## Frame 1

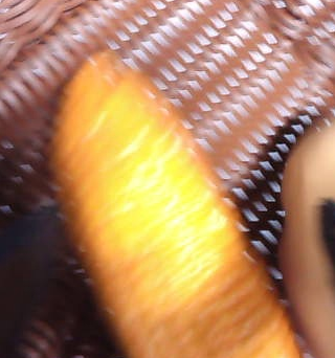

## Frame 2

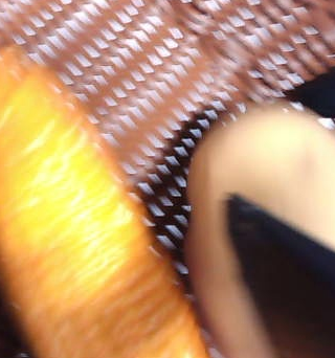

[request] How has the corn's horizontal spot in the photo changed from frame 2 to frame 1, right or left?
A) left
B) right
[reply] B)
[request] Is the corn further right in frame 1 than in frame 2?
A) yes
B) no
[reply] A)
